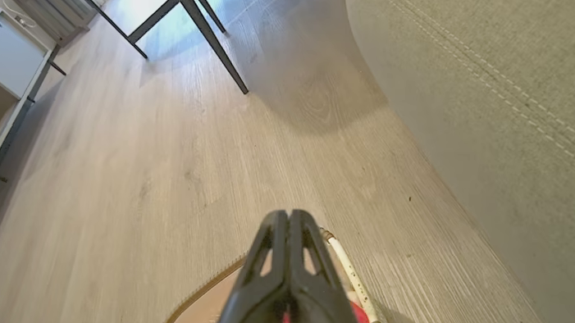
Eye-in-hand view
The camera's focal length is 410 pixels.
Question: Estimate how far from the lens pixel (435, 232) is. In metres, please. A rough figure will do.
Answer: Pixel (435, 232) sits about 0.56m away.

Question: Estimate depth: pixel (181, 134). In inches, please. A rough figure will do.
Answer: About 47in.

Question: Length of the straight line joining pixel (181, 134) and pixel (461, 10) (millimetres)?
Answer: It's about 1015mm.

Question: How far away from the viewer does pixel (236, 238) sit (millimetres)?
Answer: The depth is 785mm.

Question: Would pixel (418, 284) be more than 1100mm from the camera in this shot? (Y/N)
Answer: N

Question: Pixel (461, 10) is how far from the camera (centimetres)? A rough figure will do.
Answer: 28cm.

